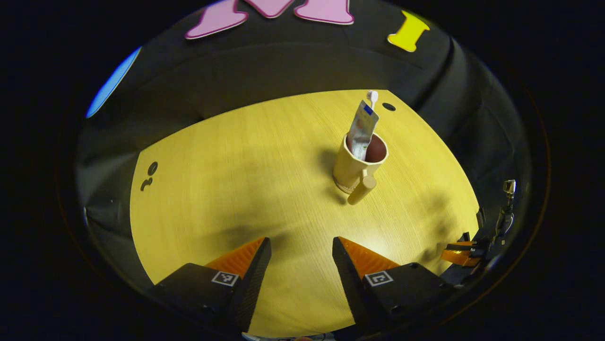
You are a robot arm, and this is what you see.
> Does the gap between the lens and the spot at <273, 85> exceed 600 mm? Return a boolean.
False
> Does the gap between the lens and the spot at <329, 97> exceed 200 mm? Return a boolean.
True
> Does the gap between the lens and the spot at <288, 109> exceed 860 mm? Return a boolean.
False
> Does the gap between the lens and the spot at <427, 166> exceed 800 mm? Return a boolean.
False
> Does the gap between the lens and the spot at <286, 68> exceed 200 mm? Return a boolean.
True
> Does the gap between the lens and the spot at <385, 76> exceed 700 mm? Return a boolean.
False
